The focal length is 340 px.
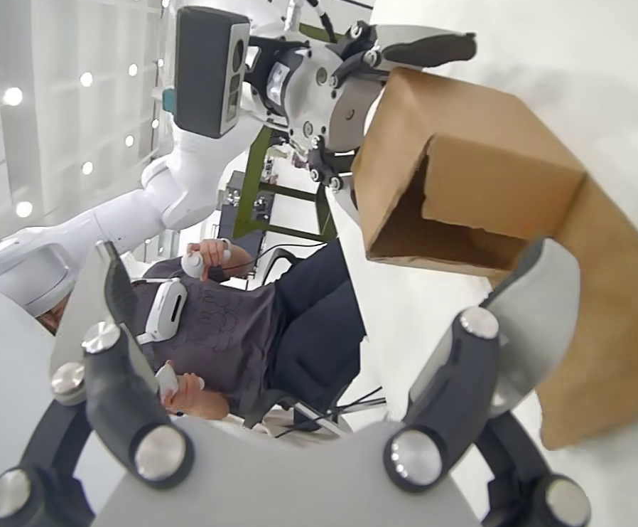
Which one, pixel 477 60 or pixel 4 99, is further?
pixel 4 99

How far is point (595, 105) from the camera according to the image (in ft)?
0.476

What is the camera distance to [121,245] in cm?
52.0

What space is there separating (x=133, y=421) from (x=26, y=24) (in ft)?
19.216

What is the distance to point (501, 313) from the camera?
0.082 m

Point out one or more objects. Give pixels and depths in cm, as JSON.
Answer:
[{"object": "carton", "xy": [483, 157], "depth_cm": 14.2}]

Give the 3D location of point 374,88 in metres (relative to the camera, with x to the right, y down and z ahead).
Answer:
(0.038, -0.119, 0.218)

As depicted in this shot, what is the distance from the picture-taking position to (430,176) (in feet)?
0.477

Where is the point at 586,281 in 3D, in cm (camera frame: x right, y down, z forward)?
(11.3, 0.8, 14.3)

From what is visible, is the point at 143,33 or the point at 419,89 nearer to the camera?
the point at 419,89

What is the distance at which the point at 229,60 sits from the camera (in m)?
0.174

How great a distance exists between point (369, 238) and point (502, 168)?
73mm

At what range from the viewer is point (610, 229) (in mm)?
135

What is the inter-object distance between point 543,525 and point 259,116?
30.4 centimetres

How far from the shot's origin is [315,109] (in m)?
0.236

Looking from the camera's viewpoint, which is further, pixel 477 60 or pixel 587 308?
pixel 477 60

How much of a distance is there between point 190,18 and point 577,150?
0.207 m

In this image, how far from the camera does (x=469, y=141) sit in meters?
0.139
